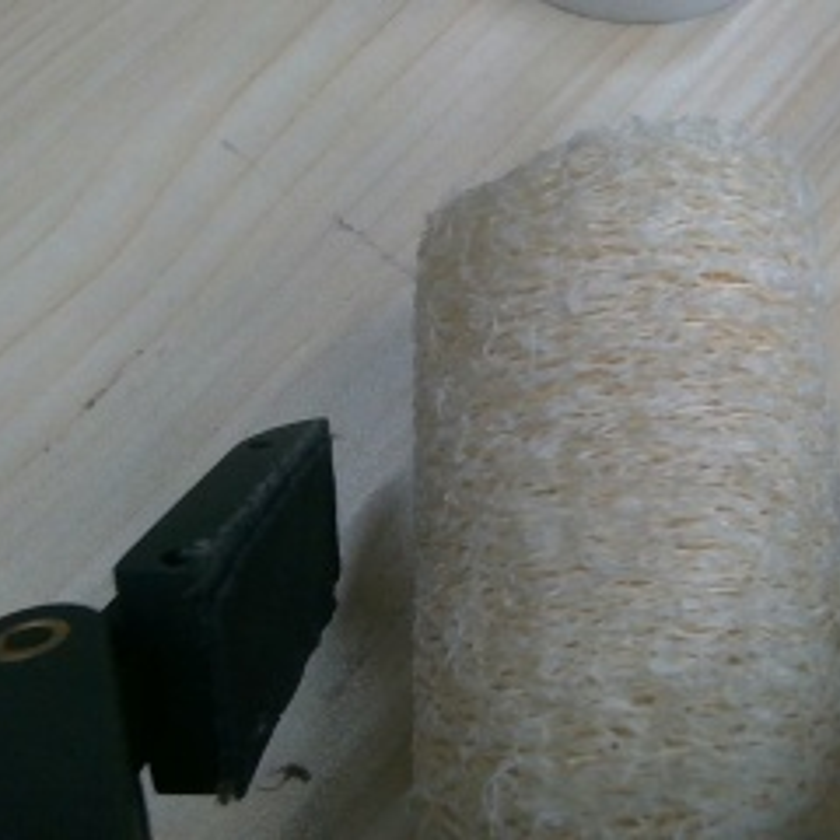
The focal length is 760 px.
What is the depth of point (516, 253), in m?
0.076
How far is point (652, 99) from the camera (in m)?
0.133
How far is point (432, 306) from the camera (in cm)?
8.3
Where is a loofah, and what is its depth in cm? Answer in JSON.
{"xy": [624, 509], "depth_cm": 6.7}
